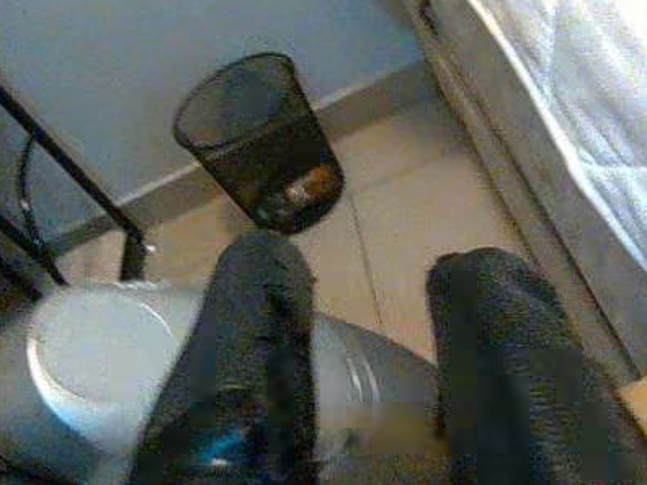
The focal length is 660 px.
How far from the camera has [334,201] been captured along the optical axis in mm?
1206

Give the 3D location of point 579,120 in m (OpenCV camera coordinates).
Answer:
(0.145, -0.069, 0.373)

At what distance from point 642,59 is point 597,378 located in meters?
0.302

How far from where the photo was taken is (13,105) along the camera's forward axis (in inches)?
45.89

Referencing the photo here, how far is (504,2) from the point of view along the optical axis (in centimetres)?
44.8

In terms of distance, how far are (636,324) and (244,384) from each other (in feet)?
1.361

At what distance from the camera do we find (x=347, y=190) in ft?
3.975

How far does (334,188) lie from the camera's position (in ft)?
3.948

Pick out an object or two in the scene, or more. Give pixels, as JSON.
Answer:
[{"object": "waste bin", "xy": [258, 142]}]

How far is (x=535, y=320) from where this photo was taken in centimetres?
7.5

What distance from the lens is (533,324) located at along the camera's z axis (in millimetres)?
74

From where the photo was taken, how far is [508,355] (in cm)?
6.9

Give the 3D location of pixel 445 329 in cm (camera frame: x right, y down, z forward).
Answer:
(1.5, 1.1, 8.4)
